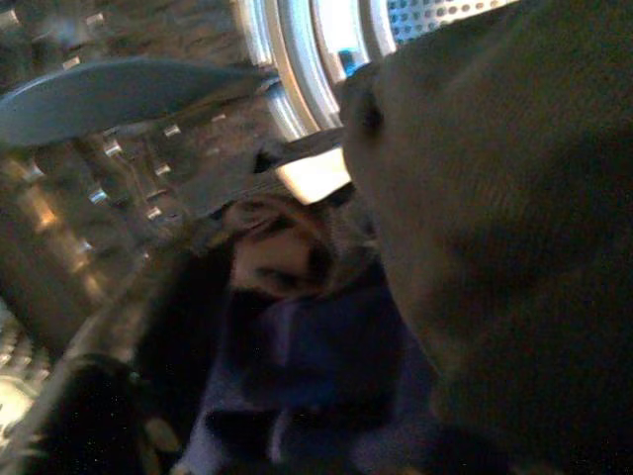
the surface at (x=27, y=441) vs the surface at (x=282, y=38) nearer:
surface at (x=27, y=441)
Euclidean the surface at (x=27, y=441)–the surface at (x=269, y=22) (meters):
0.474
the surface at (x=605, y=452) distance from lens (meters):
0.054
distance from the surface at (x=604, y=129) to the surface at (x=282, y=38) (meters):
0.460
larger camera distance the surface at (x=258, y=47) or the surface at (x=604, y=129):
surface at (x=258, y=47)
